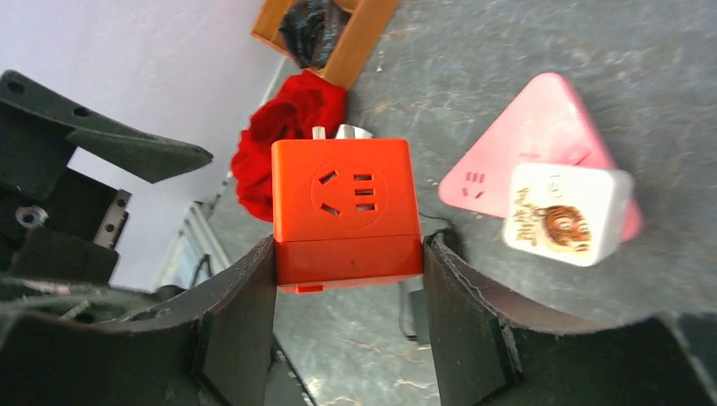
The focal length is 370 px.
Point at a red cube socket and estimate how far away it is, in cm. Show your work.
Location: (347, 226)
Edge pixels: (341, 140), (350, 286)
Span in the image = √((350 − 341)² + (286 − 140)²) = 146 px
True span ≈ 5.9 cm
Distance from the camera = focal length × true span ÷ span in the image = 370 × 5.9 ÷ 146 = 15.0 cm
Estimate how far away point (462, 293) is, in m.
0.091
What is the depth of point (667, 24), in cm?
27.3
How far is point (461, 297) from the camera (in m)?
0.091
